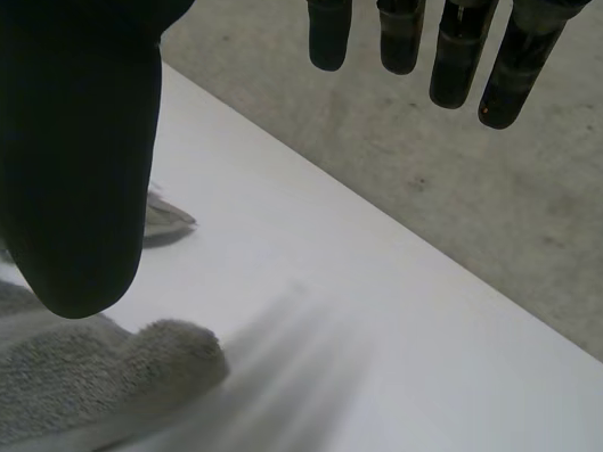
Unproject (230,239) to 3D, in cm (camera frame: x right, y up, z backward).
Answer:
(-6.9, -1.3, -44.5)

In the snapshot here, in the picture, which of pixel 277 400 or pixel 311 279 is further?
pixel 311 279

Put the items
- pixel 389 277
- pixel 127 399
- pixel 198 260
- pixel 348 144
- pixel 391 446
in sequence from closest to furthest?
pixel 127 399, pixel 391 446, pixel 198 260, pixel 389 277, pixel 348 144

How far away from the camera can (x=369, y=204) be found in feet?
2.412

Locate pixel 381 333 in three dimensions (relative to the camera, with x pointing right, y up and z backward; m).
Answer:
(0.077, -0.103, -0.432)

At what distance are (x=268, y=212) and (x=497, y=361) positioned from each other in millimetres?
310

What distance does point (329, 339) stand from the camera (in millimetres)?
385

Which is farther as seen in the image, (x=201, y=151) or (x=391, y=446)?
(x=201, y=151)

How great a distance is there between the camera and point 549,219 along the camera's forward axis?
636mm

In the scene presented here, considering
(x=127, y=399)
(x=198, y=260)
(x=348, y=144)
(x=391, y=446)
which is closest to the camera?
(x=127, y=399)

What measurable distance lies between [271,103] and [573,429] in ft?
2.065

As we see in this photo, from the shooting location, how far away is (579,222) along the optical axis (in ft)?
2.037

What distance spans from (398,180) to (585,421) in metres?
0.405

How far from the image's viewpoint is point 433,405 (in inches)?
14.64

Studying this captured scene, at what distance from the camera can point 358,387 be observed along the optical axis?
0.349 metres

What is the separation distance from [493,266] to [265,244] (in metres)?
0.401

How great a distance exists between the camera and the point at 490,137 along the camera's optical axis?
2.115 ft

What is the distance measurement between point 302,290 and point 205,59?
0.559m

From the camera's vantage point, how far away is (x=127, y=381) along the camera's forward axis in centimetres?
25.5

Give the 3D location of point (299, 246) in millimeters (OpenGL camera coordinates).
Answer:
(-2, -23, -499)

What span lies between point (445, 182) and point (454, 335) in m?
0.272

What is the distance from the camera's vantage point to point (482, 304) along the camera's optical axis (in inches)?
24.14

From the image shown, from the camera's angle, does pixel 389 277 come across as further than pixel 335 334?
Yes
